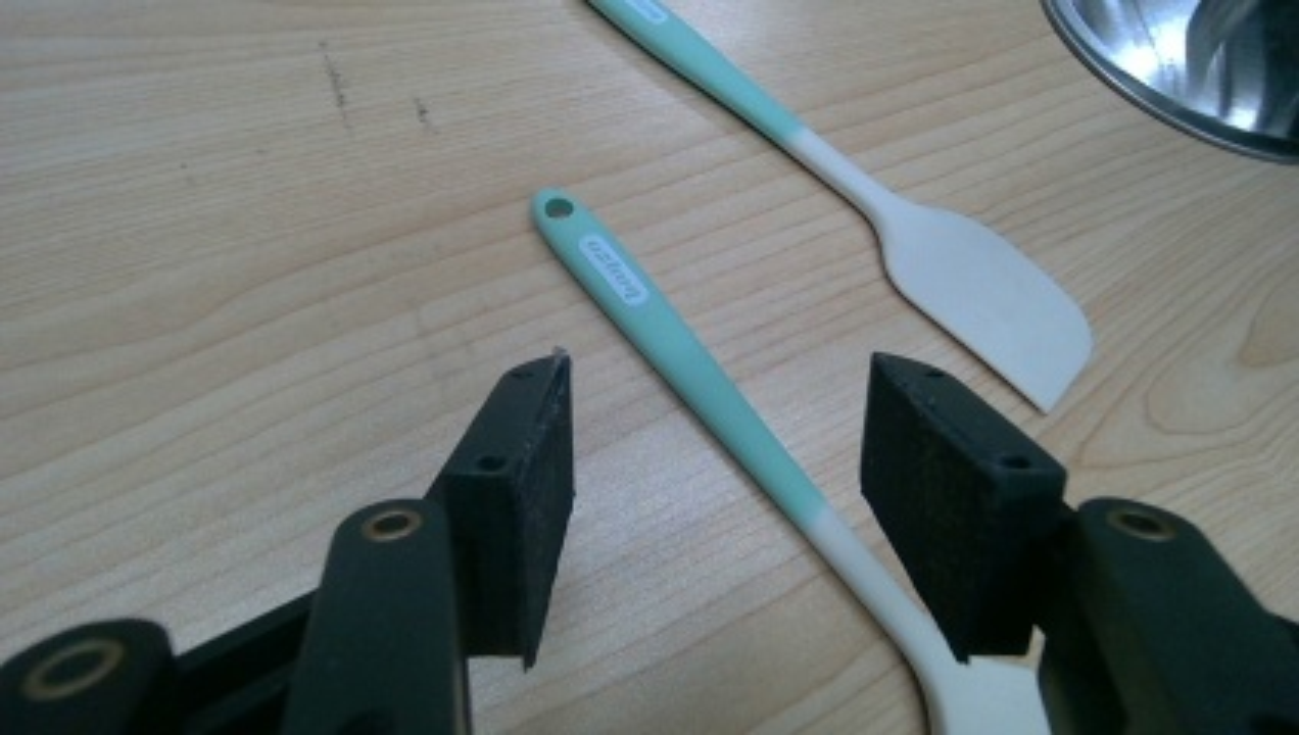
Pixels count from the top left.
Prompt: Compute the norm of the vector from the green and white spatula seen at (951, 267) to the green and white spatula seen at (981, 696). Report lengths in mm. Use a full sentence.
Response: In the real scene, the green and white spatula seen at (951, 267) and the green and white spatula seen at (981, 696) are separated by 112 mm, point to point.

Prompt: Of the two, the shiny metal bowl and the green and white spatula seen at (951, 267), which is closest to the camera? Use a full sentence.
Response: Of the shiny metal bowl and the green and white spatula seen at (951, 267), nearest the camera position is the green and white spatula.

